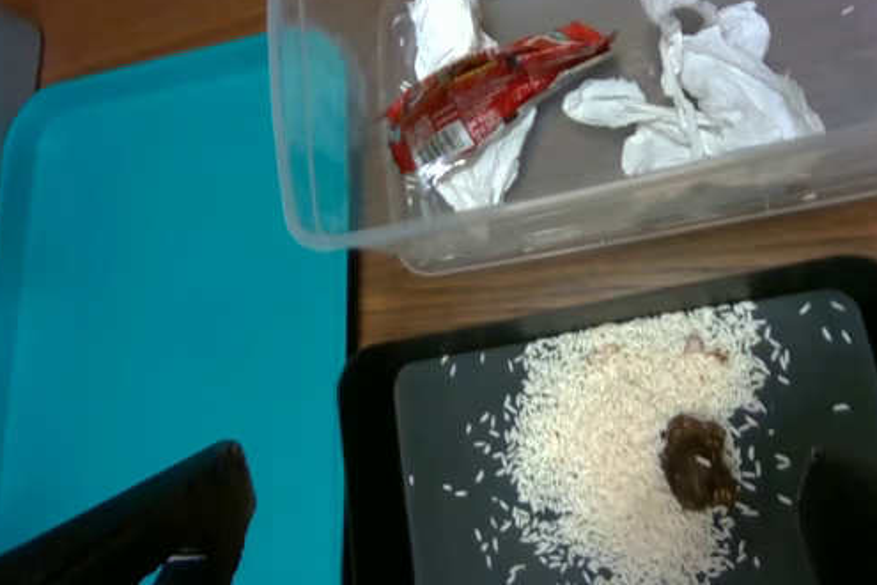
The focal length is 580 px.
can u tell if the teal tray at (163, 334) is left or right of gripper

left

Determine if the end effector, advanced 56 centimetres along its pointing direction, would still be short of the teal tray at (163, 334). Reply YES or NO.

NO

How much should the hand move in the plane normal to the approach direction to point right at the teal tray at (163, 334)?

left: 24.5 centimetres, down: 13.3 centimetres

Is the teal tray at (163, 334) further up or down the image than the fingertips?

up

